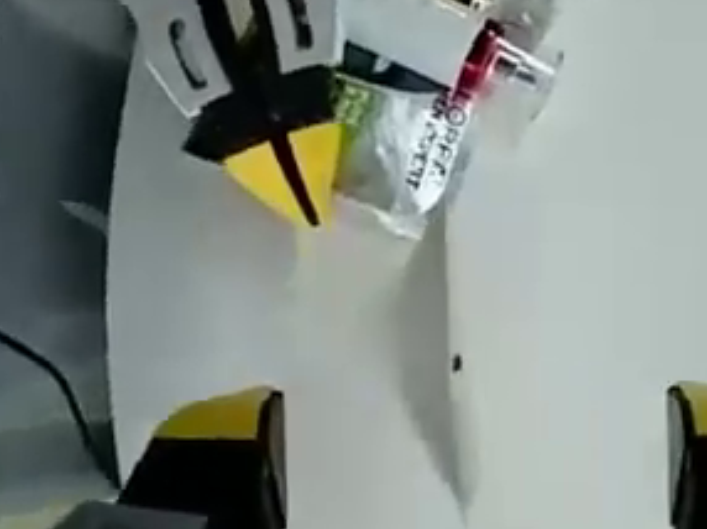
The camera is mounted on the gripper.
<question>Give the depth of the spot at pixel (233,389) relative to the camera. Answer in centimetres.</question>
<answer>Roughly 27.6 cm from the viewpoint.</answer>
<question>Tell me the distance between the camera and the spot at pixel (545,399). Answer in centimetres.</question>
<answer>Around 26.1 cm.</answer>
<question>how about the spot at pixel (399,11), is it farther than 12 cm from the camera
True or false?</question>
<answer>True.</answer>
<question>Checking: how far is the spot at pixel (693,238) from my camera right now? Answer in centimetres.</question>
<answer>Somewhere near 26.2 cm.</answer>
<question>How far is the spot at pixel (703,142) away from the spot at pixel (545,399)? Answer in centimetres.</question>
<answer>They're about 19.1 cm apart.</answer>
